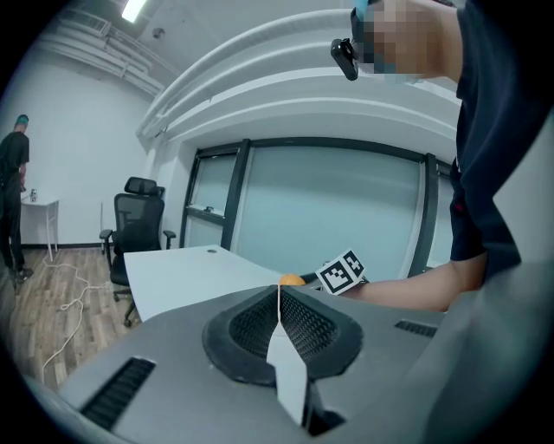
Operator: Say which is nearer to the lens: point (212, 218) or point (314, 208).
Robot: point (314, 208)
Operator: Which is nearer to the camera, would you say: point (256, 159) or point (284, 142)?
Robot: point (284, 142)
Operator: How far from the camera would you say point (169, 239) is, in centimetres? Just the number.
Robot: 99.2
